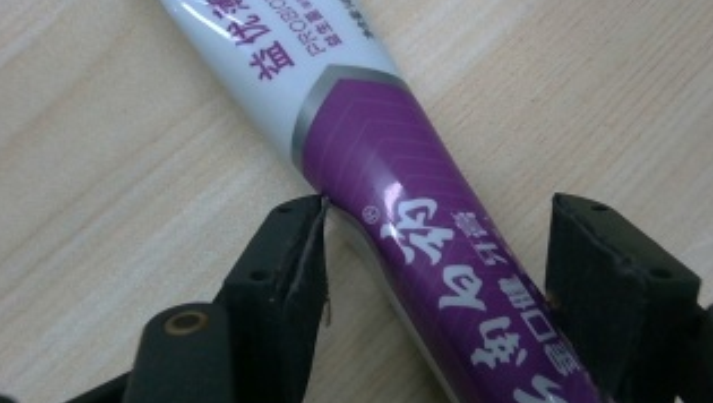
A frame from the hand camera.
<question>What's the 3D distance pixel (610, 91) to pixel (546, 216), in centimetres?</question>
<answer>3.9 centimetres</answer>
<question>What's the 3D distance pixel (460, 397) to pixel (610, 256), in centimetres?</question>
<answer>4.2 centimetres</answer>
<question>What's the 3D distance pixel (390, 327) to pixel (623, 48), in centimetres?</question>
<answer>9.8 centimetres</answer>
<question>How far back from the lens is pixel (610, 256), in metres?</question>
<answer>0.070 metres</answer>
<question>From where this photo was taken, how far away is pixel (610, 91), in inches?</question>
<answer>5.0 inches</answer>
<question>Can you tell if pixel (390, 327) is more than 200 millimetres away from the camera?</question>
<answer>No</answer>
